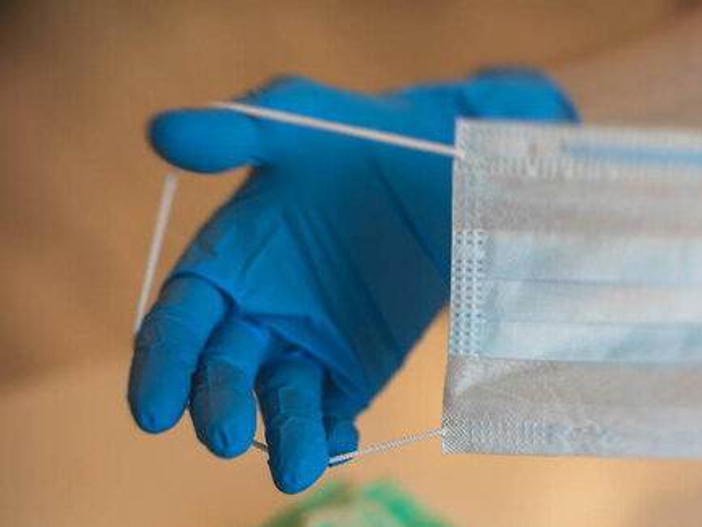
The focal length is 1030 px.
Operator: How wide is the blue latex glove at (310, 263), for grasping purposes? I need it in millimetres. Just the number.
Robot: 104
